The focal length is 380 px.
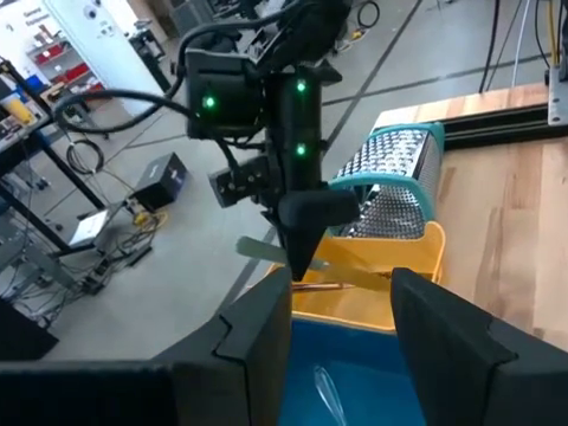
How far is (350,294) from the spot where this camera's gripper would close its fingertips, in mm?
394

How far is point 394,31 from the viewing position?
3.966 meters

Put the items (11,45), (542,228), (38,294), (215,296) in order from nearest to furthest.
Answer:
(542,228)
(215,296)
(38,294)
(11,45)

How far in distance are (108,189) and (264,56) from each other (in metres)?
3.828

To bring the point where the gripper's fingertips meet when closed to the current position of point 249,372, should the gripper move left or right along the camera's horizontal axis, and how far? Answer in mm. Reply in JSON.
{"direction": "left", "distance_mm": 22}

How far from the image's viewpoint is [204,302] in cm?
208.9

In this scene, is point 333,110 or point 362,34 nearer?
point 333,110

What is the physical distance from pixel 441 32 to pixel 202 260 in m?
2.905

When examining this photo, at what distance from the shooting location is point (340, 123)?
2934 millimetres

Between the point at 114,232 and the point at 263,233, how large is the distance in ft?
5.283

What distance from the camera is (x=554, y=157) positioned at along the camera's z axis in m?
0.505

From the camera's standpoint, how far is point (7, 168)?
2820 mm

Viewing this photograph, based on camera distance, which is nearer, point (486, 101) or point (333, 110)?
point (486, 101)

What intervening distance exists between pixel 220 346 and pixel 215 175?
297 millimetres

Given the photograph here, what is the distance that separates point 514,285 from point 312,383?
0.799 feet

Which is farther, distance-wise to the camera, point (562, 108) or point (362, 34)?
point (362, 34)

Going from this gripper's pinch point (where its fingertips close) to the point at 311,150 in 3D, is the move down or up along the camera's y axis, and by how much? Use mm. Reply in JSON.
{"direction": "up", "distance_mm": 78}

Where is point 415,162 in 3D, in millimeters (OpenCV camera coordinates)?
(169, -64, 480)

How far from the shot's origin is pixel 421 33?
3586mm

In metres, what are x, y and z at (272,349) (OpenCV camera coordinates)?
(-0.002, 0.027, 0.077)

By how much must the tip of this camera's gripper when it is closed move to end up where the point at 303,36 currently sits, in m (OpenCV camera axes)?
(0.000, -0.167, 0.210)

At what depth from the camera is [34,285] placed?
9.335 ft

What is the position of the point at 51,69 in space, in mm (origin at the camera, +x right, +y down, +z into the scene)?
(-2794, -1733, 4779)

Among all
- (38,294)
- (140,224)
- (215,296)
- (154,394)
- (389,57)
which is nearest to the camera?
(154,394)

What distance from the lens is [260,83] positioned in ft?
1.146

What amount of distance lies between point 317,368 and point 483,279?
213 mm

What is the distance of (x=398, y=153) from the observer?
507 millimetres
